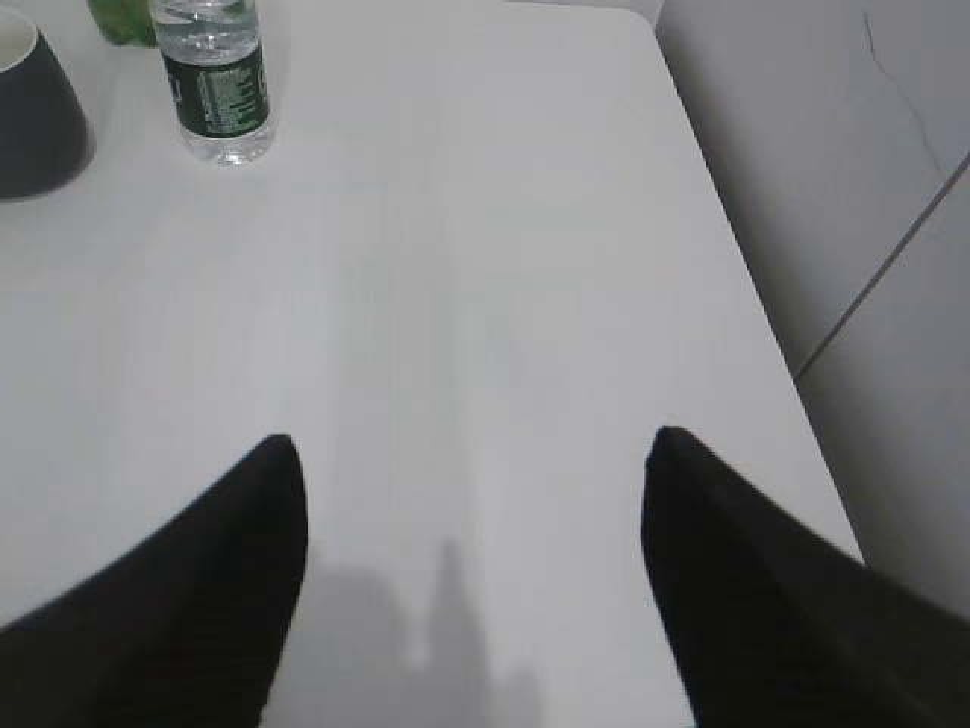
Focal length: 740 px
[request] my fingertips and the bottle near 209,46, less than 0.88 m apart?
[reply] Yep.
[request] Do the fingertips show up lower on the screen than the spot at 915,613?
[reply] Nope.
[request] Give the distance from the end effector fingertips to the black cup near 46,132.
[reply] ~16.4 in.
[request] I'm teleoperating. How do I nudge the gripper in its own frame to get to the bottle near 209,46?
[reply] 5.6 in left, 1.9 in up and 13.7 in forward.
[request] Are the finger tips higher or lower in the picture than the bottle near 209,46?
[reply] Lower.
